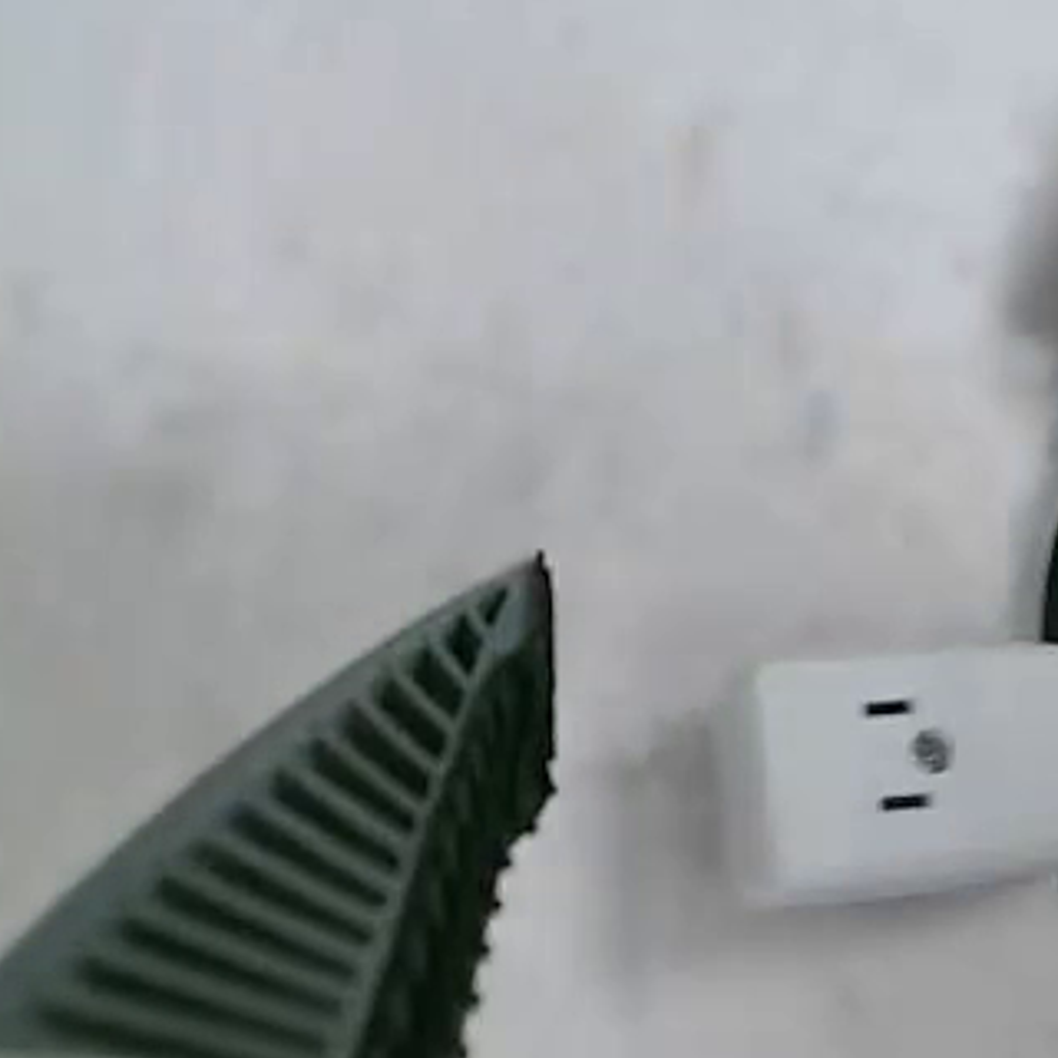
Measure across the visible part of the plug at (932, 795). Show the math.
True span ~ 2.6 cm
Edge pixels: (923, 655), (939, 886)
Span in pixels = sqrt((939 - 923)**2 + (886 - 655)**2) = 232 px
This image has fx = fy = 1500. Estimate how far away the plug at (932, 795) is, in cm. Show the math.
Distance from the camera = focal length * true span / span in pixels = 1500 * 2.6 / 232 = 16.8 cm
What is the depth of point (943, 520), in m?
0.203
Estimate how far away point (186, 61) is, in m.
0.221
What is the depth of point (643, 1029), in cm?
18.3
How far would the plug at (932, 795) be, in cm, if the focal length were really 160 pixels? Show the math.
Distance from the camera = focal length * true span / span in pixels = 160 * 2.6 / 232 = 1.8 cm
